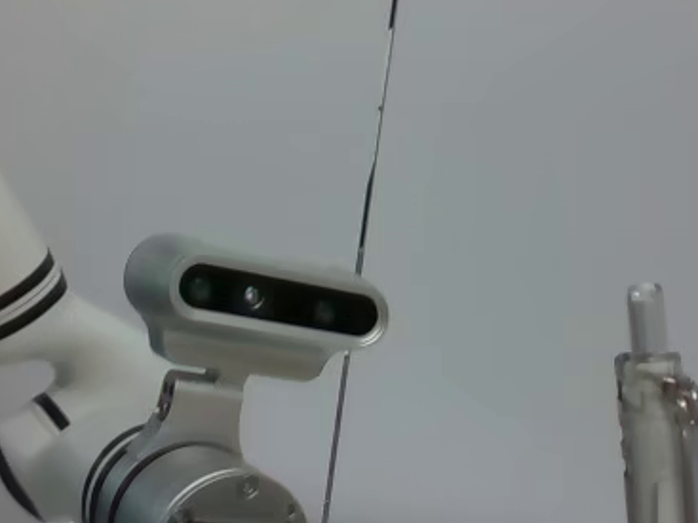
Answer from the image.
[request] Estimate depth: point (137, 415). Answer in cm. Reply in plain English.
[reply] It's roughly 48.2 centimetres from the lens.
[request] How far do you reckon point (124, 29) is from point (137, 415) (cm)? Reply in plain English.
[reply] Roughly 41.3 centimetres in a straight line.
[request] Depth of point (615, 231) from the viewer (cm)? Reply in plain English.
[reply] Roughly 86.0 centimetres.
